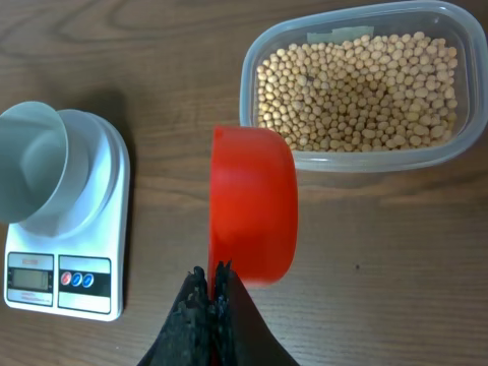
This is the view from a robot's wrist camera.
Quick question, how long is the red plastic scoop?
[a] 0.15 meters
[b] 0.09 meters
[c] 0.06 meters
[c] 0.06 meters
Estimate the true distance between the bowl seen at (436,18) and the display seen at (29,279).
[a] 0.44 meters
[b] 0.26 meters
[a] 0.44 meters
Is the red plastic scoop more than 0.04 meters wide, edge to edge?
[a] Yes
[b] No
[b] No
